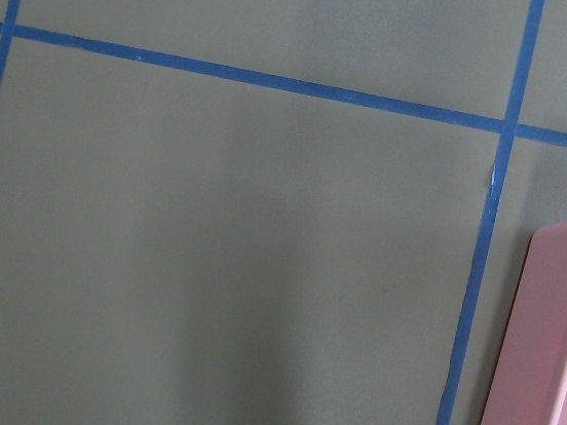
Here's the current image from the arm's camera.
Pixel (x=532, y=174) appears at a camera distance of 35.2 centimetres.
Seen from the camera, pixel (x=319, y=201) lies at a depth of 36.3 centimetres.
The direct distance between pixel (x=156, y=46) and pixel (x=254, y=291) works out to 20.6 centimetres.
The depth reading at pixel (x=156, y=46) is 37.4 centimetres.
